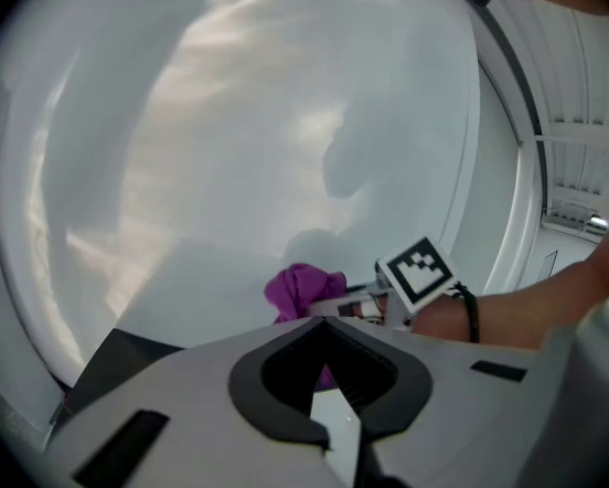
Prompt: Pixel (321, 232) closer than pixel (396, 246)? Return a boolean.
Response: true

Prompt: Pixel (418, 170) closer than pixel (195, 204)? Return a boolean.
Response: false

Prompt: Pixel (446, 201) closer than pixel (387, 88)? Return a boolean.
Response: false

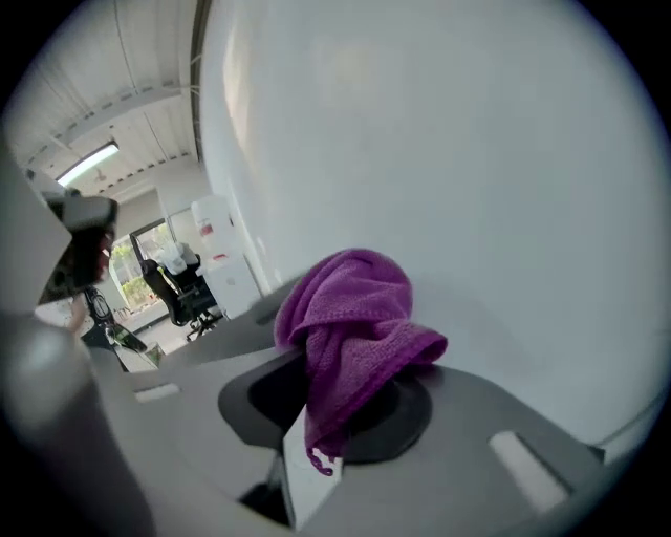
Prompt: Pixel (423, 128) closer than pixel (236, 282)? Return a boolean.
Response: true

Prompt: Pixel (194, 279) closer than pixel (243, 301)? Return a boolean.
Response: false

